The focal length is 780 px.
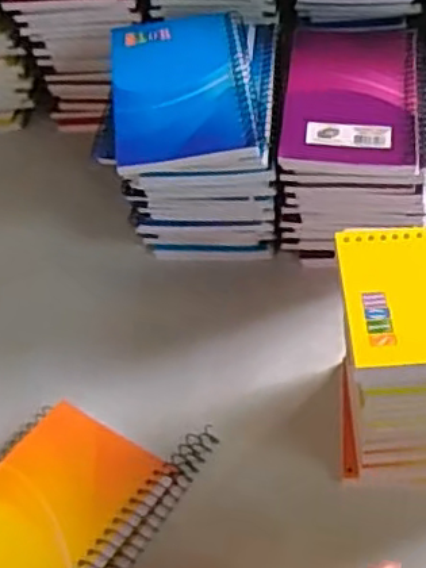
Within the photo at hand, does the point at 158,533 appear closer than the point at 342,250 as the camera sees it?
No

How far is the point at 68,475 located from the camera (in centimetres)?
44.1

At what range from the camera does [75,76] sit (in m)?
0.614

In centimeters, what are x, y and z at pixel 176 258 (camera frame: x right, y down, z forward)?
(-2.5, -1.8, 55.5)

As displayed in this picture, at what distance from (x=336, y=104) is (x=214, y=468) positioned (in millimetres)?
230

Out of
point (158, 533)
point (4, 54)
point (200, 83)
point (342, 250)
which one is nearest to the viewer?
point (342, 250)

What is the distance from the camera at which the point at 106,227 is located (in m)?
0.584

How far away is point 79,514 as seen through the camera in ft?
1.405

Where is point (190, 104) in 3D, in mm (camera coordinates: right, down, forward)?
(-14, -109, 471)

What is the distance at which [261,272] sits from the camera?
0.545 meters

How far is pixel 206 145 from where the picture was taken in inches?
17.63

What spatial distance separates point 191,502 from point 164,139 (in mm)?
205

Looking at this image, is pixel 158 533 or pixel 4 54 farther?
pixel 4 54

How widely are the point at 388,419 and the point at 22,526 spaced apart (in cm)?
19.7

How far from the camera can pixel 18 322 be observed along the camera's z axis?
533mm

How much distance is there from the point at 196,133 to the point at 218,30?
99 millimetres

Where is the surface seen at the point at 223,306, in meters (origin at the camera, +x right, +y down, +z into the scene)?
(0.008, 0.015, 0.540)

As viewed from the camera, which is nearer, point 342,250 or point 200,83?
point 342,250

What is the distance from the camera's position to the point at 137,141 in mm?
457

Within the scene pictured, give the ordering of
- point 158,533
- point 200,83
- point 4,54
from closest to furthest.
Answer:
point 158,533 → point 200,83 → point 4,54

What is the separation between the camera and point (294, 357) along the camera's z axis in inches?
19.66

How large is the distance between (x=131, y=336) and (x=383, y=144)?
0.211 meters

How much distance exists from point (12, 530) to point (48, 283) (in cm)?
18.0
